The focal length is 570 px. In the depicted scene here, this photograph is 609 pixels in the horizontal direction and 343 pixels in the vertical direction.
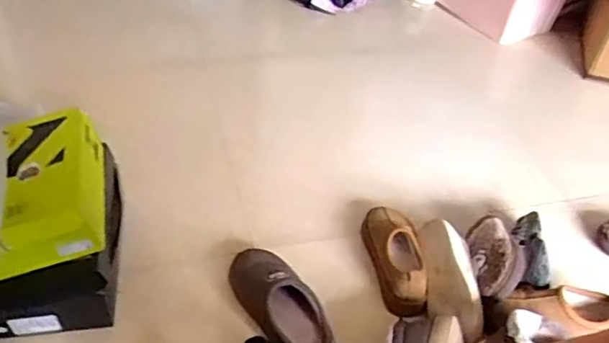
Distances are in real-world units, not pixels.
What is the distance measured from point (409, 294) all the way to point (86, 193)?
2.079ft

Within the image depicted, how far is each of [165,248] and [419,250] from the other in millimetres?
519

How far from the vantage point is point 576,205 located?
137.1 centimetres

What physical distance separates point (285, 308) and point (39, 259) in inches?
16.80

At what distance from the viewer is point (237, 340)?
3.442ft

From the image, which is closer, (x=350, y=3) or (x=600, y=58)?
(x=600, y=58)

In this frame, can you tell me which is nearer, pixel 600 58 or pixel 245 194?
pixel 245 194

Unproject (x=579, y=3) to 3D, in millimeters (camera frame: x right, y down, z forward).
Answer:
(933, -570, 1921)

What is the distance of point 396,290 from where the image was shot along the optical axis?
1085 millimetres

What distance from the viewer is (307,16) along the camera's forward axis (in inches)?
80.64

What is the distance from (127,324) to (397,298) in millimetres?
510

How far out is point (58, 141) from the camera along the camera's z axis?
3.449 feet

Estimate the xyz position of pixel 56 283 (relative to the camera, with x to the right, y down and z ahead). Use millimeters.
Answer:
(-424, 191, 969)

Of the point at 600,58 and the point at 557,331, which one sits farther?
the point at 600,58

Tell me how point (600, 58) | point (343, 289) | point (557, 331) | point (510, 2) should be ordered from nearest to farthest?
point (557, 331) < point (343, 289) < point (600, 58) < point (510, 2)

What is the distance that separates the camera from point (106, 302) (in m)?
1.034

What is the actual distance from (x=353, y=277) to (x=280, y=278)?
197mm

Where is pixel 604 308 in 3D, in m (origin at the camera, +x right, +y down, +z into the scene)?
(0.570, 0.261, 1.078)

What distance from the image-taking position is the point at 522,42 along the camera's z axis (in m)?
1.947

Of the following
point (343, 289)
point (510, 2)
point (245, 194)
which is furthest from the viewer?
point (510, 2)

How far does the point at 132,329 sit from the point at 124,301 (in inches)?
2.61

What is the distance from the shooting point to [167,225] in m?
1.207

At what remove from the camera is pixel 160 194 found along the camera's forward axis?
1.325 meters
